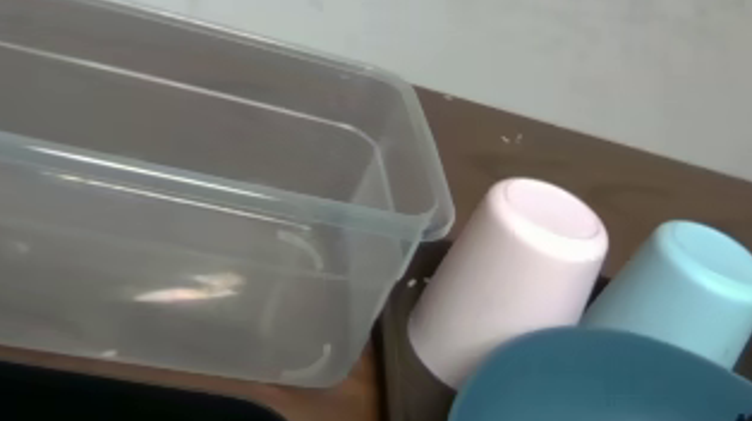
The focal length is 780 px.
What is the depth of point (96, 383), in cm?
24.5
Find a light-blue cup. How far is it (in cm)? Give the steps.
Location: (688, 295)
Edges: (666, 340), (701, 225)
Apparent span = sqrt((701 - 666)^2 + (340 - 225)^2) = 120 px
True span ≈ 5.8 cm
Distance = focal length * true span / apparent span = 780 * 5.8 / 120 = 37.7 cm
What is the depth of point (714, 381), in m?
0.34
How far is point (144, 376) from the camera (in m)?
0.30
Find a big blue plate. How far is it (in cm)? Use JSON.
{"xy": [597, 412], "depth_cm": 34.2}
